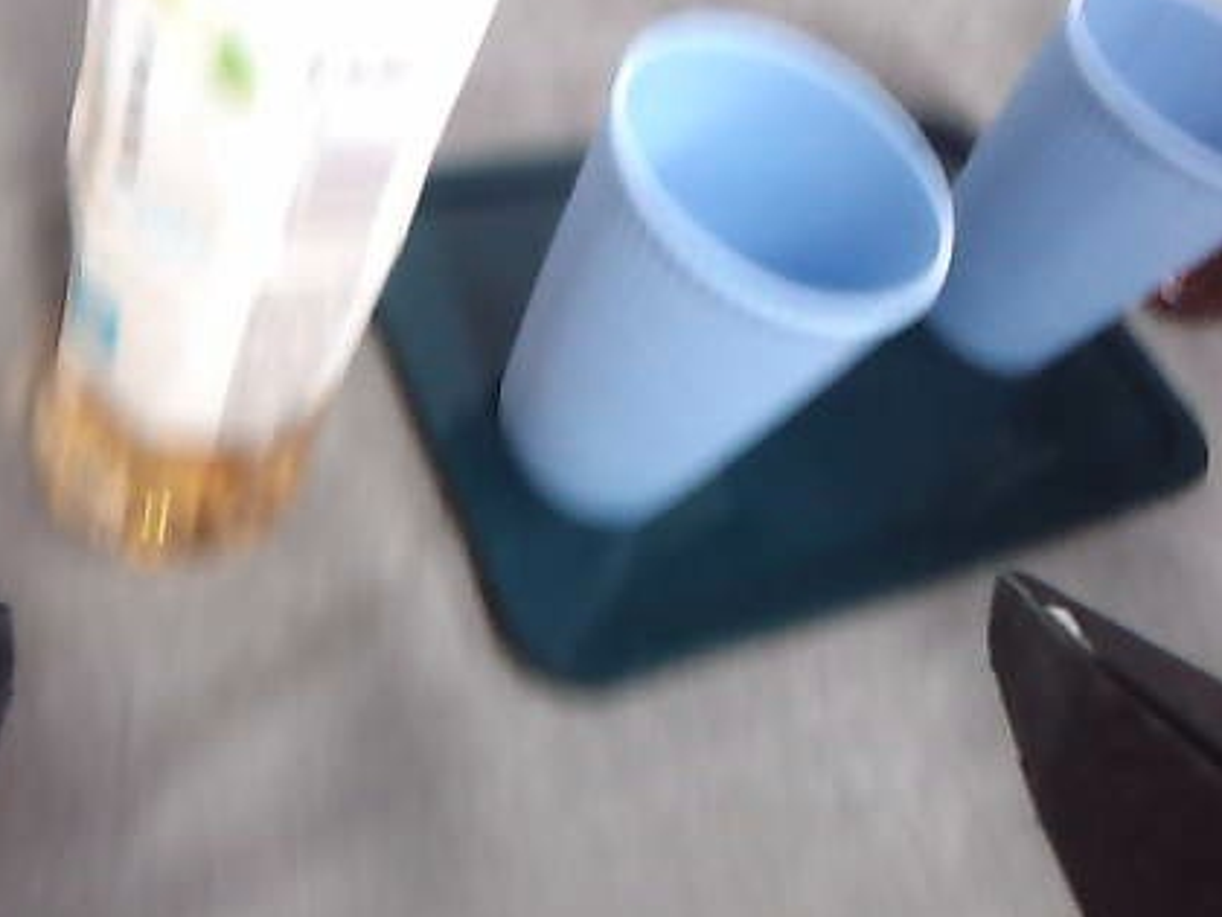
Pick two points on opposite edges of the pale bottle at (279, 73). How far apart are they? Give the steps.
Actual size ≈ 6.1 cm
Edge pixels: (84, 48), (454, 96)
Size in the image = √((454 − 84)² + (96 − 48)²) = 373 px
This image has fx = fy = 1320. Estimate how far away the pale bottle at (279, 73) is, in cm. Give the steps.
Distance = focal length × actual size / size in the image = 1320 × 6.1 / 373 = 21.6 cm
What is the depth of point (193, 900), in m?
0.278
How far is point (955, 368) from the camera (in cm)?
44.8
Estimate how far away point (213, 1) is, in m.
0.190
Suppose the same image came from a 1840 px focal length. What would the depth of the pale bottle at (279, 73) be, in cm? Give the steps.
Distance = focal length × actual size / size in the image = 1840 × 6.1 / 373 = 30.1 cm
